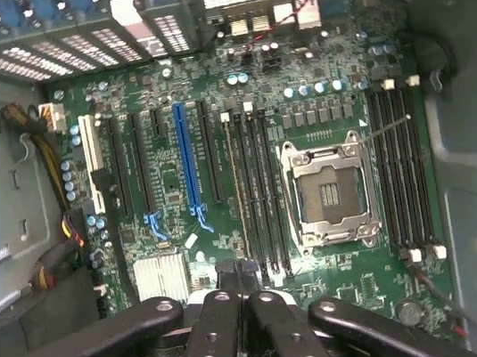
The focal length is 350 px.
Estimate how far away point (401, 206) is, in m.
0.298
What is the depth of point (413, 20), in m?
0.291
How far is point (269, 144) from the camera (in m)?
0.301
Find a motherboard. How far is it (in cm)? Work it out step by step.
Position in the image: (275, 150)
Edge pixels: (84, 211), (430, 158)
Size in the image = sqrt((430 - 84)^2 + (211 - 158)^2) = 350 px
Real size ≈ 30.6 cm
Depth = focal length * real size / size in the image = 350 * 30.6 / 350 = 30.6 cm
